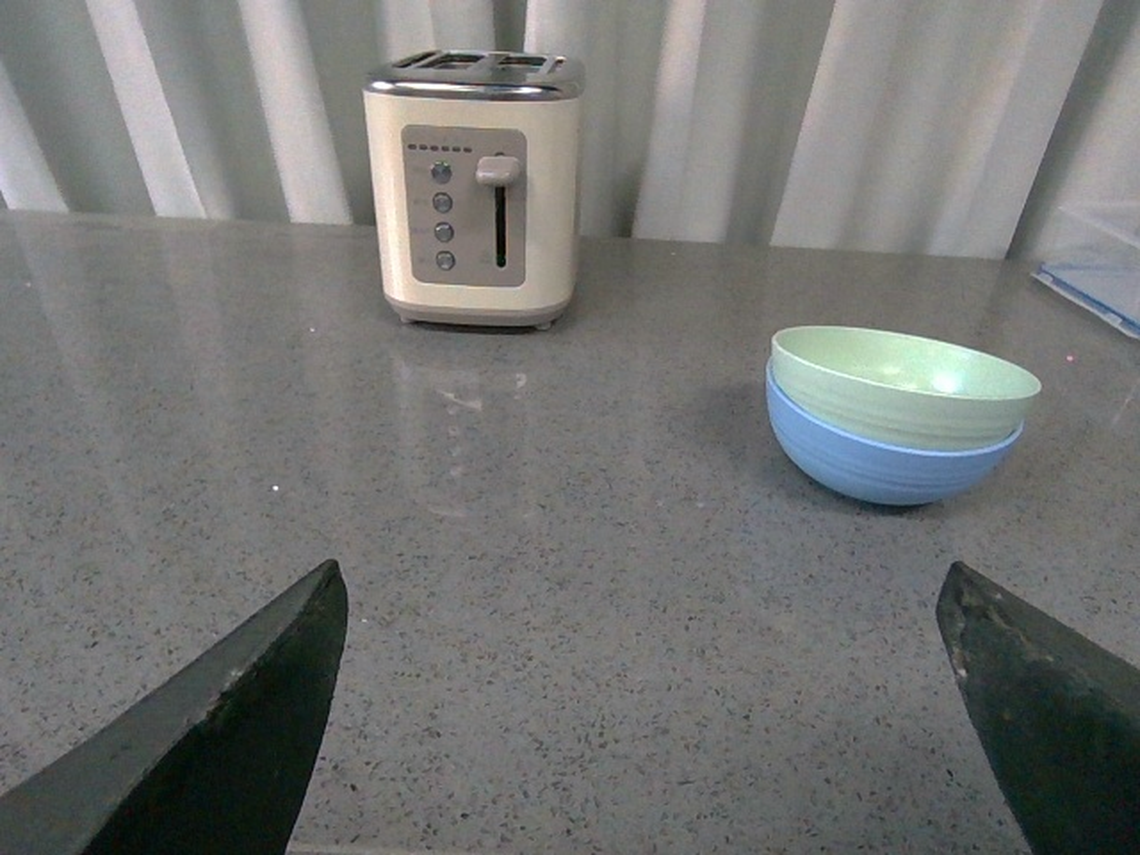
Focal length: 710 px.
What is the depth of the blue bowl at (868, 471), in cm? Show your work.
Actual span ≈ 10.9 cm
Opposite edges: (772, 422), (989, 472)
Apparent span = √((989 − 772)² + (472 − 422)²) = 223 px
Depth = focal length × actual span ÷ apparent span = 710 × 10.9 ÷ 223 = 34.7 cm
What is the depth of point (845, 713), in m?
0.276
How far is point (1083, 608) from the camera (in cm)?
33.1
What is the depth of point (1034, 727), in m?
0.082
